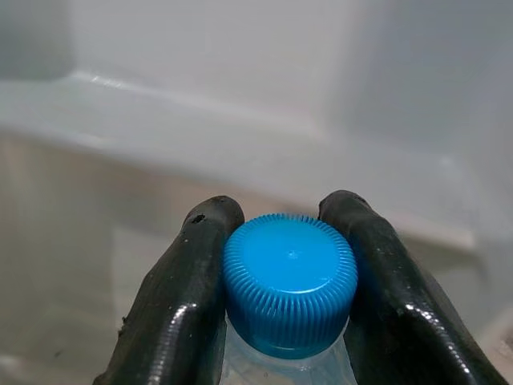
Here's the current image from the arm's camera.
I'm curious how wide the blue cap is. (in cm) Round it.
3
